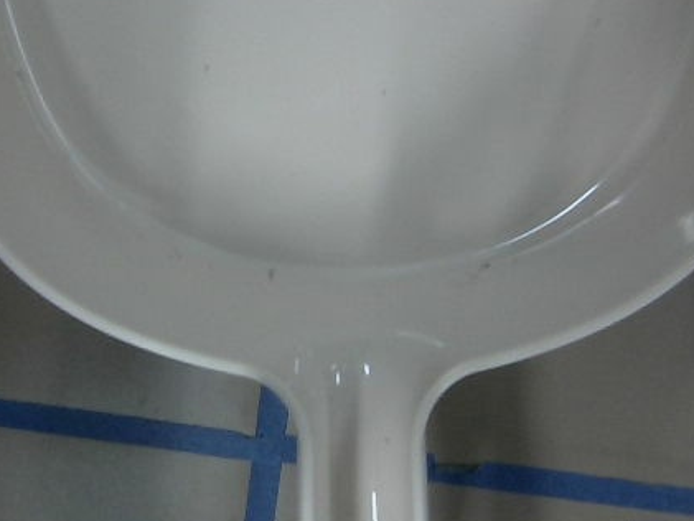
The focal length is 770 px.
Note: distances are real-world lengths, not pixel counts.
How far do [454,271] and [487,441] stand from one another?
0.06 meters

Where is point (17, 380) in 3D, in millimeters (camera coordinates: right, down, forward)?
(-109, 39, 250)

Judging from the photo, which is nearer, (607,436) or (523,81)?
(523,81)

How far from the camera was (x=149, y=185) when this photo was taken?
0.780 feet

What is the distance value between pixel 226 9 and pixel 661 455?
198 millimetres

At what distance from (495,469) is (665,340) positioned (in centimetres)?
6.9

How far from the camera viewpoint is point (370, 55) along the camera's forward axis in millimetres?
229

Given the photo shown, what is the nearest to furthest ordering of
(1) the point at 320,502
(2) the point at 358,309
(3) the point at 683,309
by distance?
(1) the point at 320,502, (2) the point at 358,309, (3) the point at 683,309

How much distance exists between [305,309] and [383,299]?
25 millimetres

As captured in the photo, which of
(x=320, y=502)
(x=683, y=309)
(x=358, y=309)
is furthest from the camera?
(x=683, y=309)

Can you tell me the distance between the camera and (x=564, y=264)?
0.781 ft

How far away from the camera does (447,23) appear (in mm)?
227

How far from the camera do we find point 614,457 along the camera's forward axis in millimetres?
252

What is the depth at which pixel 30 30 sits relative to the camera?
23.0cm

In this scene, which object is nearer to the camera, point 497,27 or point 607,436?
point 497,27

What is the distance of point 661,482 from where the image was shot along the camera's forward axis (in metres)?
0.25

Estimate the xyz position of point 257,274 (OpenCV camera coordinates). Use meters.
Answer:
(-0.027, 0.004, 0.235)

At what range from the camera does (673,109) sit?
0.23 m

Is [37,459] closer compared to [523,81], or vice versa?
[523,81]

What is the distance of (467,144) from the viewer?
0.23 metres

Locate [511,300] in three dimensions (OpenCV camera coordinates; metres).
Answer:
(0.050, 0.012, 0.232)

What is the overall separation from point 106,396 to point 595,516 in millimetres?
168

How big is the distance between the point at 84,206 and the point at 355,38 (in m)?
0.10
